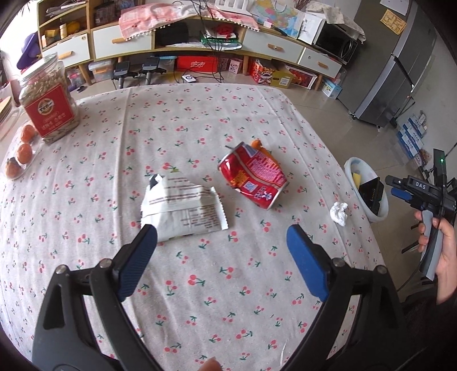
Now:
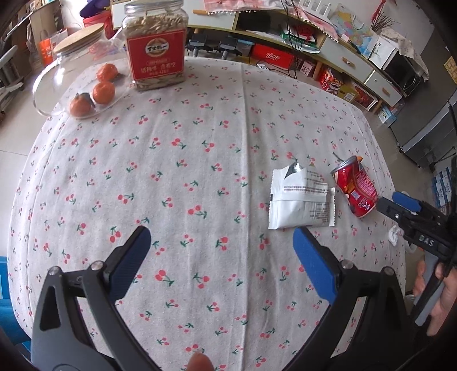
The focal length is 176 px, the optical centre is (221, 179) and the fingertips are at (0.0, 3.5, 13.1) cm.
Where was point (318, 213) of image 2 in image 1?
[195, 220]
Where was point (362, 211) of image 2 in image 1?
[265, 202]
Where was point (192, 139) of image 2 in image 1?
[78, 178]
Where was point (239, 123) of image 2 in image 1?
[114, 150]
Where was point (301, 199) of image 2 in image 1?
[165, 210]
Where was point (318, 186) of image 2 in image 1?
[188, 191]
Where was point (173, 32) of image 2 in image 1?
[53, 89]
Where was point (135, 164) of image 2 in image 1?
[45, 209]
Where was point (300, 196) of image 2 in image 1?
[163, 207]
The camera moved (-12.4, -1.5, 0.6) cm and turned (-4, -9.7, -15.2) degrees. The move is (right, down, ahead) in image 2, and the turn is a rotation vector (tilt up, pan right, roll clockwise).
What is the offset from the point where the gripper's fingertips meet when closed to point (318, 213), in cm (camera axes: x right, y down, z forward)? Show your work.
In image 1: (195, 220)
Lens distortion: too large to triangulate
Depth by eye ≈ 18.8 cm
Right of the camera ≈ 11.9 cm
Down from the camera ≈ 4.2 cm
Offset = (right, down, depth) - fingertips = (11.9, 4.2, 18.8) - (0.0, 3.5, 13.1) = (11.9, 0.7, 5.7) cm
Between the fingers? no
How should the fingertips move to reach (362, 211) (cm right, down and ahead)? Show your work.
In image 1: (265, 202)
Lens distortion: too large to triangulate
Depth by eye ≈ 18.7 cm
Right of the camera ≈ 20.1 cm
Down from the camera ≈ 4.6 cm
Offset = (right, down, depth) - fingertips = (20.1, 4.6, 18.7) - (0.0, 3.5, 13.1) = (20.1, 1.1, 5.6) cm
Between the fingers? no
